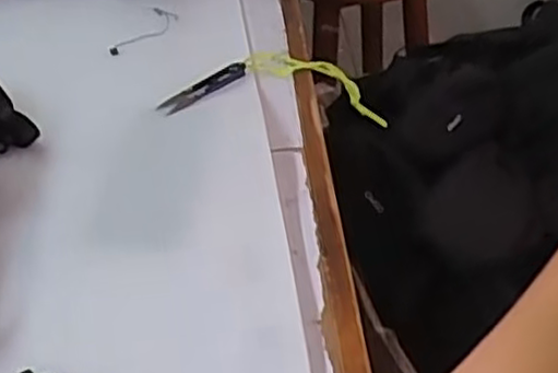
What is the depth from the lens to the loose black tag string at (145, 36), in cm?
78.8
